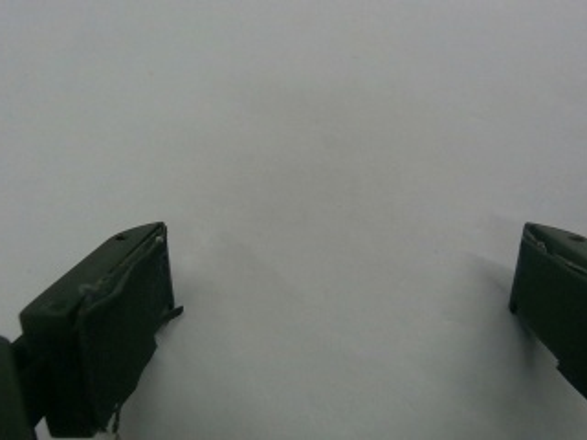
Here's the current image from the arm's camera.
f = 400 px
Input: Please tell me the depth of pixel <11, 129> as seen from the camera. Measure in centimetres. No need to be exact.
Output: 13 cm
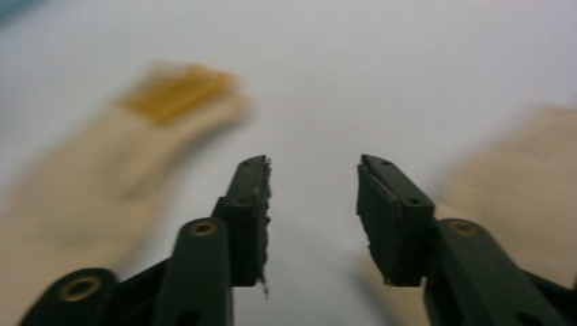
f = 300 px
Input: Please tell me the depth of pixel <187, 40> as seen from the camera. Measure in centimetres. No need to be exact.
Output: 25 cm
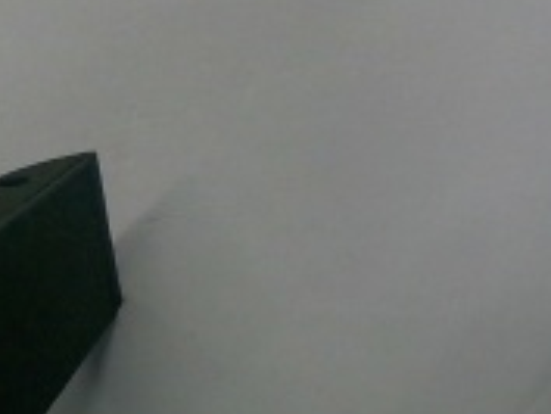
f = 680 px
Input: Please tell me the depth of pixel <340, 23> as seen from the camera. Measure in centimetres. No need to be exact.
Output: 12 cm
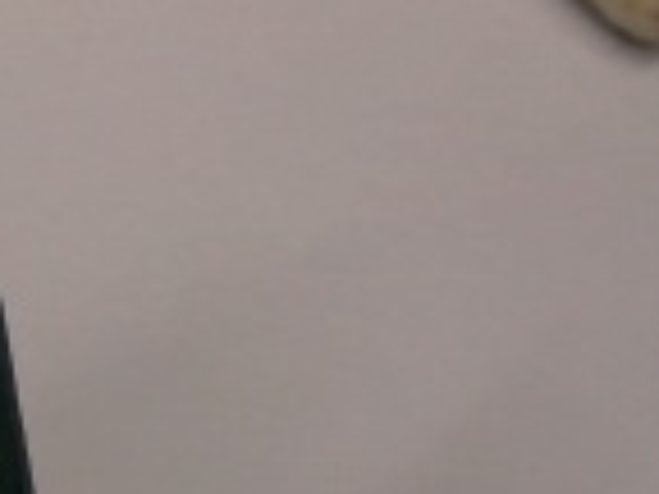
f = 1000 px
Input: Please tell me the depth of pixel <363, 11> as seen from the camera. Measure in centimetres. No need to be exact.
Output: 35 cm
